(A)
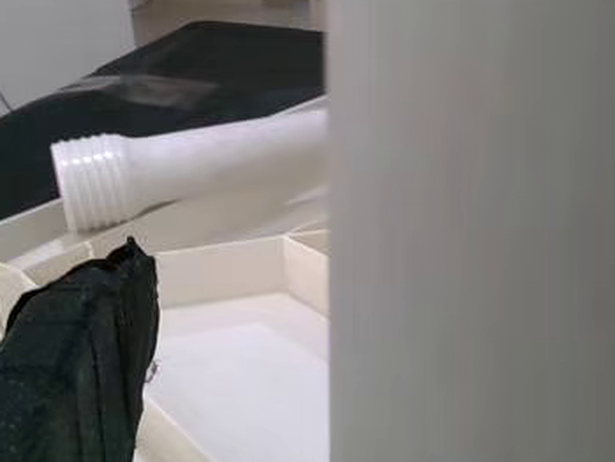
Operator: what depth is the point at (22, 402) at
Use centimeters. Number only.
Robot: 6.7
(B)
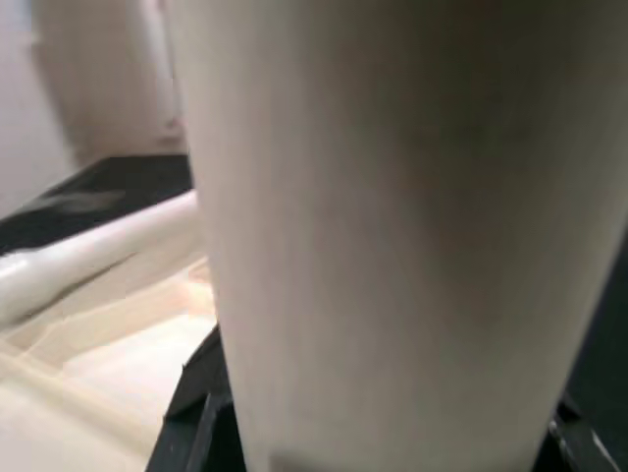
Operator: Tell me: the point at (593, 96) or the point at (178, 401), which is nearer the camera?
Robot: point at (593, 96)
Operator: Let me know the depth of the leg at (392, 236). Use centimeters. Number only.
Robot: 4.3
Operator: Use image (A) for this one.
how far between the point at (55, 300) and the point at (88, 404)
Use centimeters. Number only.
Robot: 1.6
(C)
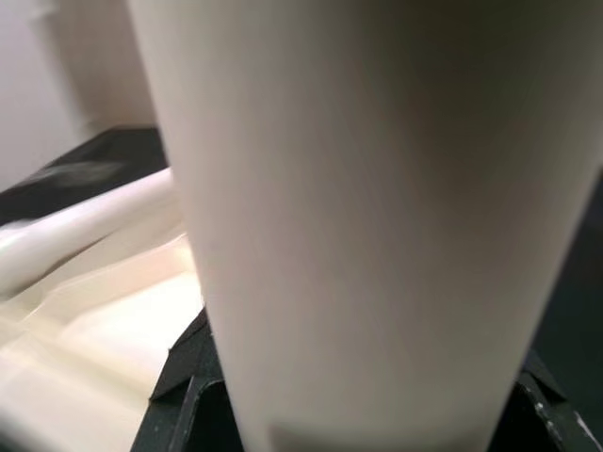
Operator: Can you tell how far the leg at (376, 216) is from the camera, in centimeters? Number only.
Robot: 4.8
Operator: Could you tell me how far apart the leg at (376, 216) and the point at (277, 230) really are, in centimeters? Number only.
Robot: 1.3
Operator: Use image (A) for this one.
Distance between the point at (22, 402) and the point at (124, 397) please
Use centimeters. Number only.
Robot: 2.0
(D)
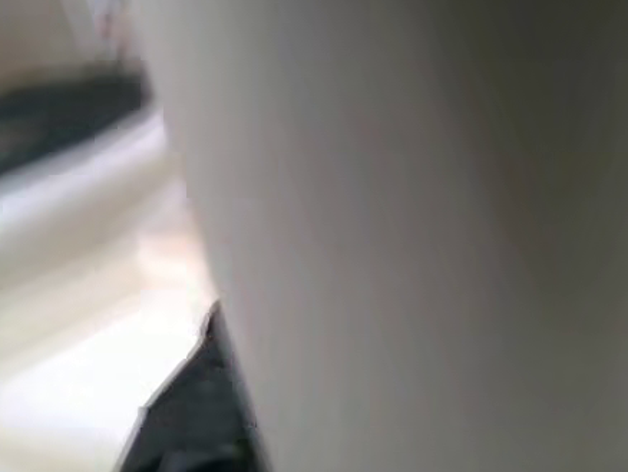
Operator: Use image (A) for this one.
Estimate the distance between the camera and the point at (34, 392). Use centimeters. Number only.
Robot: 6.8
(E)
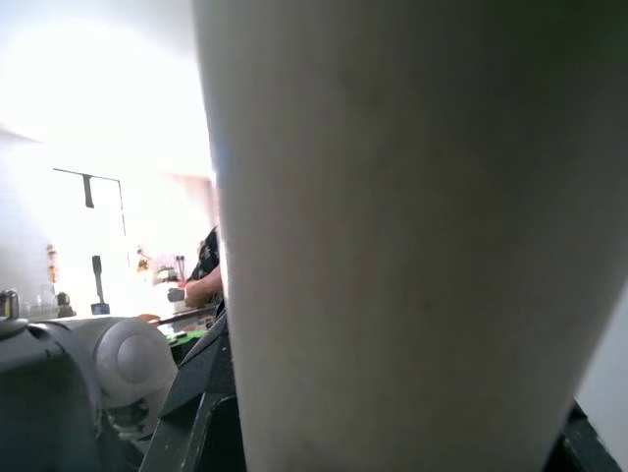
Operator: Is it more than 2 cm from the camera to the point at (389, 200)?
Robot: Yep.
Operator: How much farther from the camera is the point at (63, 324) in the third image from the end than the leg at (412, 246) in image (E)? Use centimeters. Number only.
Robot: 21.9
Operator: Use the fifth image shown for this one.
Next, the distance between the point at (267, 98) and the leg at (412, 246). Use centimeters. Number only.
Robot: 2.3
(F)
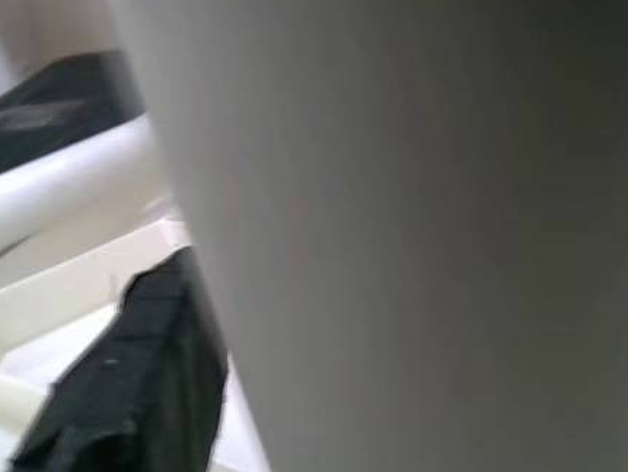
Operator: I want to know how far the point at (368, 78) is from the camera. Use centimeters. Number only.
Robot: 4.3
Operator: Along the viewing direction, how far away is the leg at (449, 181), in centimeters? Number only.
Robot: 4.6
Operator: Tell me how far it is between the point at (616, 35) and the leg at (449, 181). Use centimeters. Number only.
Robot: 1.6
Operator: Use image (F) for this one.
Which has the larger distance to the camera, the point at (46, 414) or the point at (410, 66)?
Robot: point at (46, 414)
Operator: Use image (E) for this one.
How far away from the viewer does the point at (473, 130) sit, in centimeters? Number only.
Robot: 3.9
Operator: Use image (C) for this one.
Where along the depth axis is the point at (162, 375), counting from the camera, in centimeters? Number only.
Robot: 6.4
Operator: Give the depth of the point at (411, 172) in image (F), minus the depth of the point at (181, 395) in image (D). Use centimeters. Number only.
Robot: -2.2
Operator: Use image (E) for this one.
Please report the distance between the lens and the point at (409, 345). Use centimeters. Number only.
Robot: 4.9
